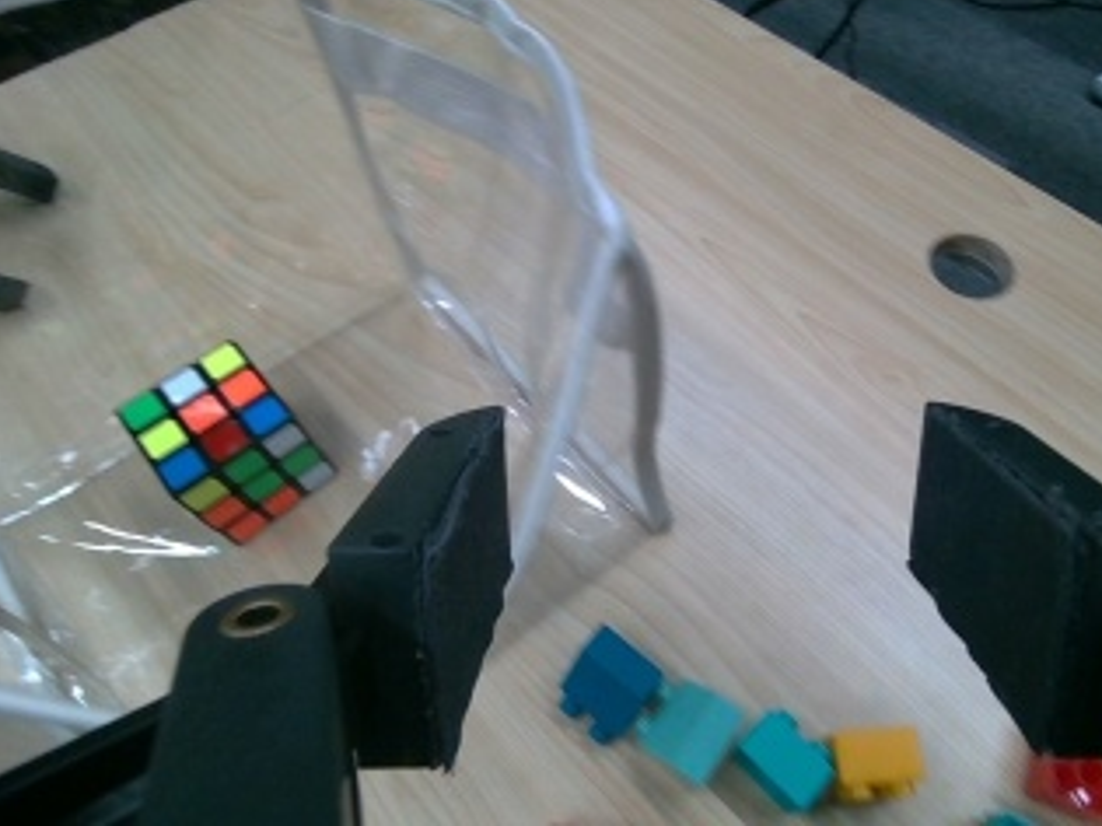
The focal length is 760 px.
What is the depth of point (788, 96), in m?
0.510
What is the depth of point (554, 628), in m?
0.330
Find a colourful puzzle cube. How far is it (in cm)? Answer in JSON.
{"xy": [215, 432], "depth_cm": 31.2}
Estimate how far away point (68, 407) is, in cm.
38.1
